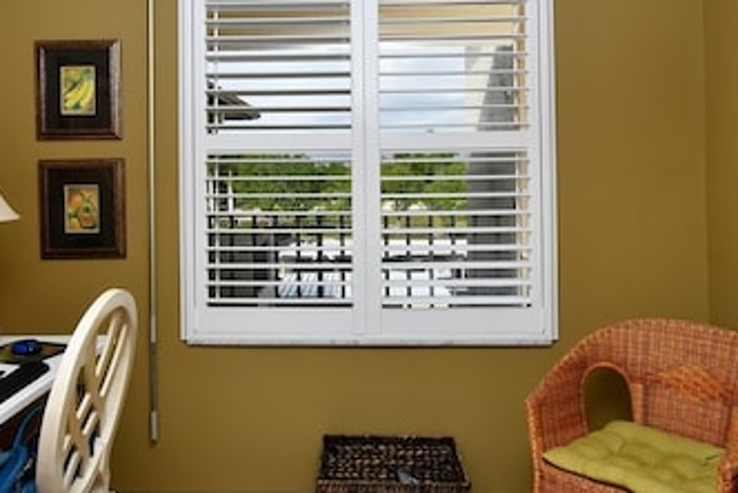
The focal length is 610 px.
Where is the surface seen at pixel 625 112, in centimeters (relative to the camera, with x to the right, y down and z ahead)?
(100, -54, 243)

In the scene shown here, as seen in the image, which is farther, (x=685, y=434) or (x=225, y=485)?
(x=225, y=485)

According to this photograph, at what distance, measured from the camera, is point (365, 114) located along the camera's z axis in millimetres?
2369

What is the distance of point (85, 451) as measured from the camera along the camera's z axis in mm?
1517

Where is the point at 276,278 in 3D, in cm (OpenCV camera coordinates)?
(-37, 12, 244)

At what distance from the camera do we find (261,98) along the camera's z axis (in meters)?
2.35

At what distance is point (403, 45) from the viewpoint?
2.34 metres

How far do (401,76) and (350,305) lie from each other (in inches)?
36.5

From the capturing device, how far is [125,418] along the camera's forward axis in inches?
99.8

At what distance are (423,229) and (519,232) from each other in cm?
37

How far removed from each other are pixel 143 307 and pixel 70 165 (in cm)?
65

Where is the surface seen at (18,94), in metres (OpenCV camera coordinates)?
(-1.44, -0.63, 2.36)

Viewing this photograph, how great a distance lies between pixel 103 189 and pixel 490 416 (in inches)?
70.6

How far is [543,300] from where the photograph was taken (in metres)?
2.49

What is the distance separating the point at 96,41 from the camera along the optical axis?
2.33m

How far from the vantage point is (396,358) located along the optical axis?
253 centimetres

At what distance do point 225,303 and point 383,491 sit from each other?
2.95 ft

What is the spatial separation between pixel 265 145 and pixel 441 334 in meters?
1.02

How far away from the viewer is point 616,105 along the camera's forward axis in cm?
243
